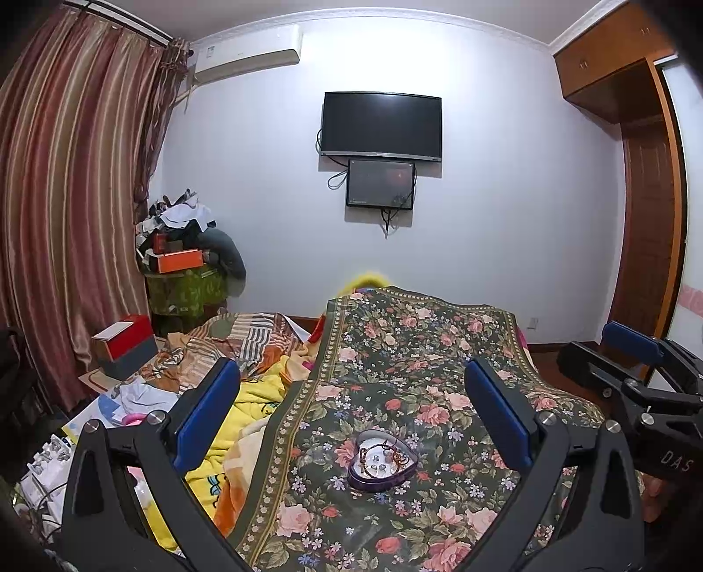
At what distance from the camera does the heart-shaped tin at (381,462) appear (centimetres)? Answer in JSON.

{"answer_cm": 31.9}

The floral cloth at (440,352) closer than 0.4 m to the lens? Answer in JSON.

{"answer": false}

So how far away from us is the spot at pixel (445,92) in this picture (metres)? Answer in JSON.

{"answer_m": 1.347}

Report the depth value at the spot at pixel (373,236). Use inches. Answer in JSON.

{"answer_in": 64.3}

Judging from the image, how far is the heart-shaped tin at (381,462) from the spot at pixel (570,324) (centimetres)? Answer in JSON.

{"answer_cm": 218.1}

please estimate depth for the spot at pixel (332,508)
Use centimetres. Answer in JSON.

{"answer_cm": 25.3}

